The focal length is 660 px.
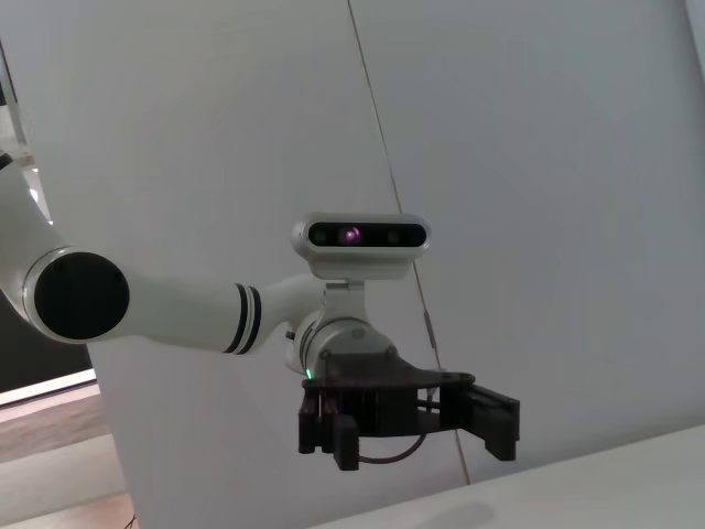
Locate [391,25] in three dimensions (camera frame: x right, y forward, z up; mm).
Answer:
(38, 800, 287)

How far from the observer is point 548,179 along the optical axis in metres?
0.827

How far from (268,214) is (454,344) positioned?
11.21 inches

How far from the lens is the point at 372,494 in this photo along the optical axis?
0.838 metres

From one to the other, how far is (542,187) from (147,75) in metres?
0.497

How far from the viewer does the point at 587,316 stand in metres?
0.847

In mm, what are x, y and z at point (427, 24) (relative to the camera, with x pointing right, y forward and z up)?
(81, 801, 288)

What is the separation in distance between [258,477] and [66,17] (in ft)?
1.963

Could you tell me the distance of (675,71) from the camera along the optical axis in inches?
32.15

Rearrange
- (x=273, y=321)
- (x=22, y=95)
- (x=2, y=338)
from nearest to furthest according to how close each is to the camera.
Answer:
(x=273, y=321) < (x=22, y=95) < (x=2, y=338)

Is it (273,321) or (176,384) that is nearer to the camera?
(273,321)

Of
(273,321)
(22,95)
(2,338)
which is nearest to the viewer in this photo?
(273,321)

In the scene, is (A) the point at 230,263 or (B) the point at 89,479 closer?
(A) the point at 230,263

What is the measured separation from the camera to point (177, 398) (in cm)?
81.9

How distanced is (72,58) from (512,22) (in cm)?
52.5

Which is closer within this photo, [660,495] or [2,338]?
[660,495]

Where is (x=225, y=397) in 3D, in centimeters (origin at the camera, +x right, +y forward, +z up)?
(-16.6, 82.2, -16.1)

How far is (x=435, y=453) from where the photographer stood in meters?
0.842

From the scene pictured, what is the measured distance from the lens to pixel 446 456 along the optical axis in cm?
84.3

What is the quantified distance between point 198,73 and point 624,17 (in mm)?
512

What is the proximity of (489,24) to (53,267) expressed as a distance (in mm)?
576

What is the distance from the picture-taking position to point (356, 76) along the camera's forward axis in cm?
80.6

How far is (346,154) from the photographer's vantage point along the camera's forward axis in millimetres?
815
